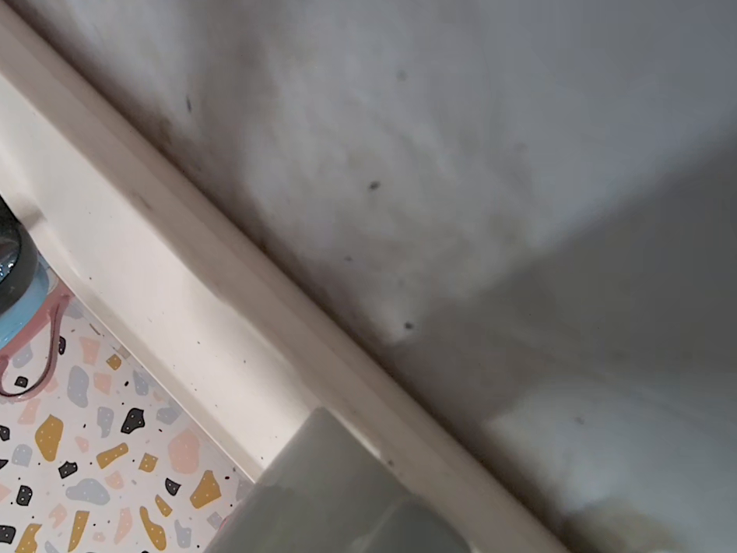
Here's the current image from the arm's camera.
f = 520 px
Measured from the camera, the spot at pixel (x=409, y=399) is 10 centimetres away.
Seen from the camera, the spot at pixel (x=473, y=428) lies at a depth of 10 centimetres.
The photo places the spot at pixel (x=11, y=250) at a depth of 25 centimetres.
Relative to the camera, the spot at pixel (x=72, y=43) sits at a depth of 10 centimetres.
Between the spot at pixel (x=364, y=153) and the spot at pixel (x=427, y=361), the object deeper in the scene is the spot at pixel (x=427, y=361).
